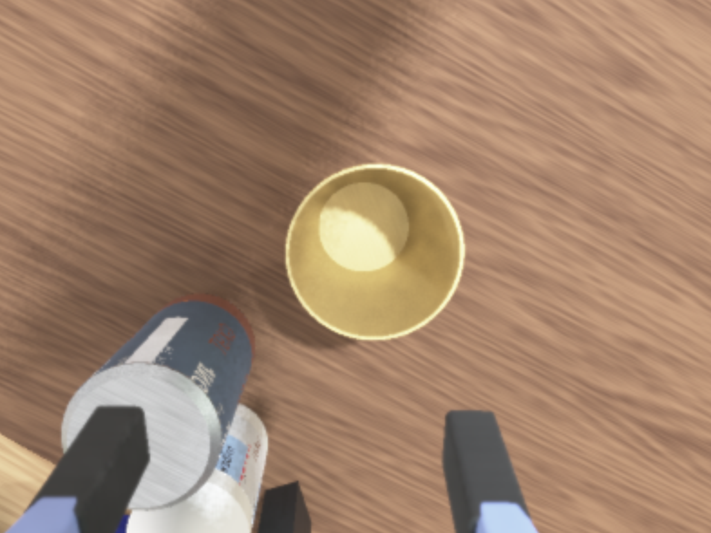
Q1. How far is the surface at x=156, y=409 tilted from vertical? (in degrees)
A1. 90°

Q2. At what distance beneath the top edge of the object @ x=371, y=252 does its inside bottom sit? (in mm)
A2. 87 mm

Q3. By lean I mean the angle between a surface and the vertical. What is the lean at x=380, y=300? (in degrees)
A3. 8°

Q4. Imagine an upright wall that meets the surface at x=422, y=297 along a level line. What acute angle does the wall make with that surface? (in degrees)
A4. 5°

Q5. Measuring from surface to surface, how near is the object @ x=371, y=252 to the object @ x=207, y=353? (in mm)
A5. 50 mm

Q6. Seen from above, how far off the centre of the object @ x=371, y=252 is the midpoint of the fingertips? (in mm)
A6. 29 mm

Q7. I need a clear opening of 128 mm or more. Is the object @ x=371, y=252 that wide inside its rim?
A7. No

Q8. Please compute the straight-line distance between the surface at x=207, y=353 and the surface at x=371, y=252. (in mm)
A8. 122 mm

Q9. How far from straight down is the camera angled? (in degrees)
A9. 12°

